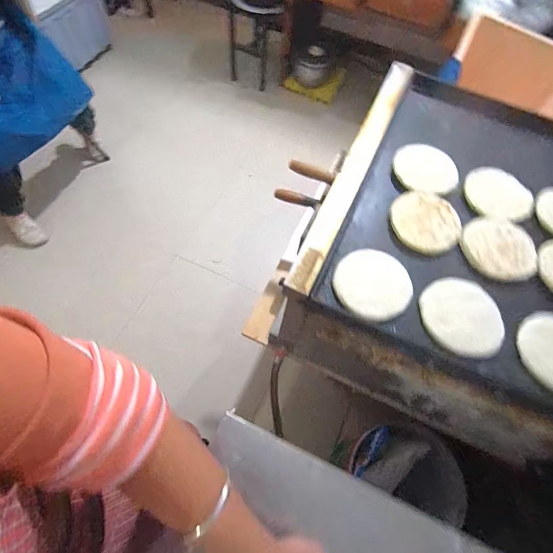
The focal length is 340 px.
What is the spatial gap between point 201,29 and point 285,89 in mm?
600

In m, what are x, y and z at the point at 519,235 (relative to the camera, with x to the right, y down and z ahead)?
(0.439, -0.073, 0.621)

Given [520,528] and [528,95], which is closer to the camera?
[520,528]

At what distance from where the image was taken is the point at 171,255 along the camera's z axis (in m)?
1.545

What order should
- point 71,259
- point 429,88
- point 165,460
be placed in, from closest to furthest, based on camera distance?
point 165,460 < point 429,88 < point 71,259

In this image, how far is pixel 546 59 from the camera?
1.094 metres

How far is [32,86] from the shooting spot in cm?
114.5

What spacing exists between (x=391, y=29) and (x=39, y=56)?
1.468 metres

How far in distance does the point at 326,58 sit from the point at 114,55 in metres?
1.213

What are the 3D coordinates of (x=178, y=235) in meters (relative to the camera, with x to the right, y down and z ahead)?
(-0.456, -0.189, 1.600)

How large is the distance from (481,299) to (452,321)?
55 millimetres

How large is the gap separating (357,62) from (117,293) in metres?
1.665

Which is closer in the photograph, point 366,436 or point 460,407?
point 460,407

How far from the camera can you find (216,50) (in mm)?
2023

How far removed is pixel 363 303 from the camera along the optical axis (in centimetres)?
55.3

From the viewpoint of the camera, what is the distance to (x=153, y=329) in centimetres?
140.1

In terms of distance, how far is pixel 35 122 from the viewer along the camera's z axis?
1.166m

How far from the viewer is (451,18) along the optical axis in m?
1.370

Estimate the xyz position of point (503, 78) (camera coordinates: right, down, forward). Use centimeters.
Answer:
(78.1, -68.1, 118.3)

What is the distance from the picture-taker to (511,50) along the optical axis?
3.683ft

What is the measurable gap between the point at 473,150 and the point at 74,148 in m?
1.679

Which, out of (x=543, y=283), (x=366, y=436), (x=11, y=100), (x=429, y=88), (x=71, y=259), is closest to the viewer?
(x=543, y=283)

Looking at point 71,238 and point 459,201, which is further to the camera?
point 71,238
